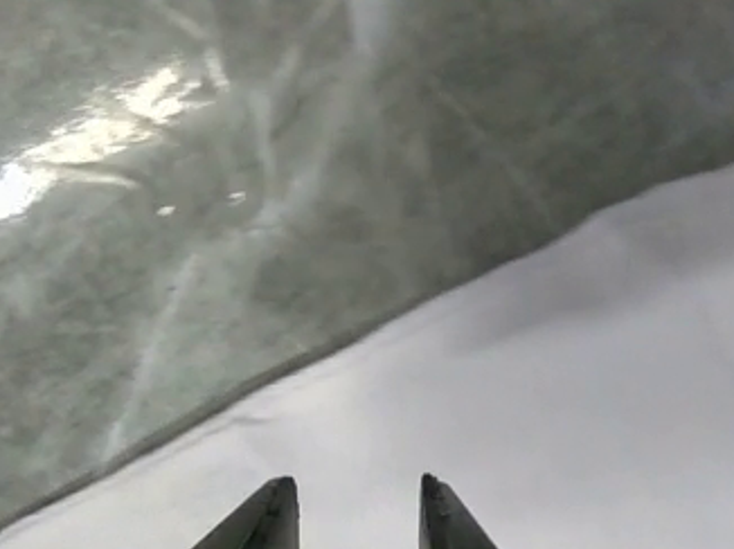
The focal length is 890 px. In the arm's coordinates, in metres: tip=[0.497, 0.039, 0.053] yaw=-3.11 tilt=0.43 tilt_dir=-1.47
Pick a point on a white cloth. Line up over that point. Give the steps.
White cloth: pixel (647, 403)
Going straight down, the gripper lands at: (369, 407)
Gap right in the image ~ 0.057 m
Gap up in the image ~ 0.001 m
Image right, in the arm's axes = (cos(yaw), sin(yaw)) = (cos(-3.11), sin(-3.11)) = (-1.000, -0.032)
Image up, in the arm's axes = (-sin(yaw), cos(yaw)) = (0.032, -1.000)
Move = gap right * image right + gap up * image up = 0.057 * (-1.000, -0.032) + 0.001 * (0.032, -1.000) = (-0.057, -0.003) m
New position = tip + move = (0.497, 0.039) + (-0.057, -0.003) = (0.440, 0.036) m
Length of the move = sqrt((-0.057)**2 + (-0.003)**2) = 0.057 m
Lined up already (within 0.02 m)? 0.057 >= 0.02, so no
